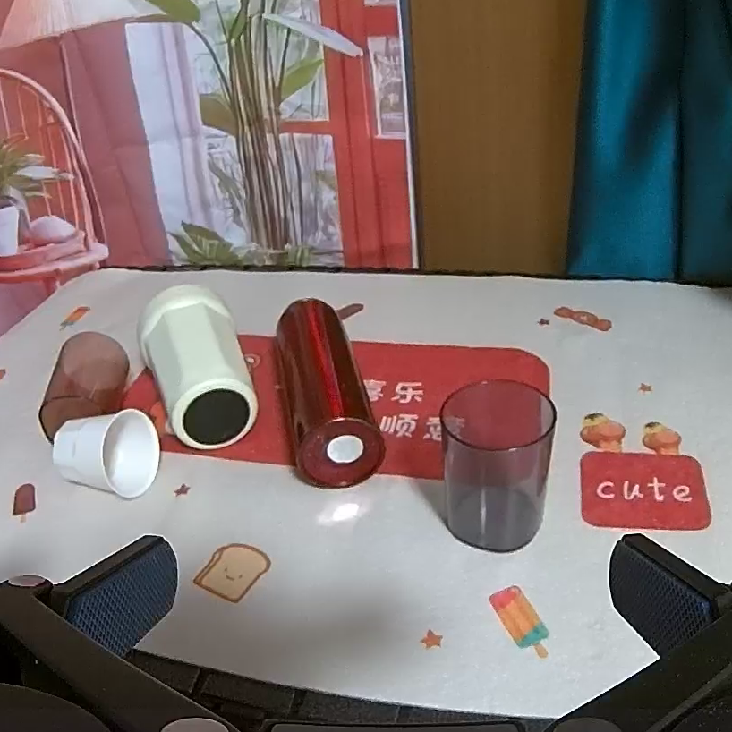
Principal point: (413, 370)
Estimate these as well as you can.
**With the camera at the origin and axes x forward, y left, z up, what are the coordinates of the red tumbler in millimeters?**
[457, 39, -38]

